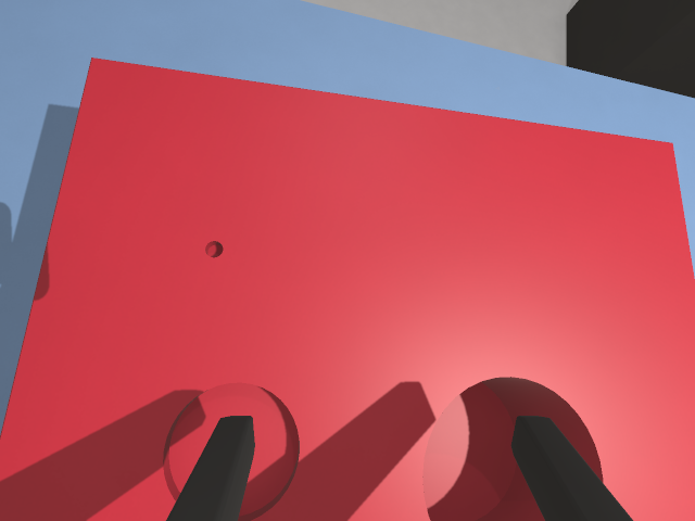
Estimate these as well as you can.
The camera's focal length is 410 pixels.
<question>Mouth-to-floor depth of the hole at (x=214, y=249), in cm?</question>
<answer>0.4</answer>
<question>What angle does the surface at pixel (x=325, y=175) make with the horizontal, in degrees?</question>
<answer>0</answer>
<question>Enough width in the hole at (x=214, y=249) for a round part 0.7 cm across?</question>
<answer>no</answer>
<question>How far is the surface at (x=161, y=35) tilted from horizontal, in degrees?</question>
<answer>0</answer>
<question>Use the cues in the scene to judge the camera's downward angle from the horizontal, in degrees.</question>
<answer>74</answer>
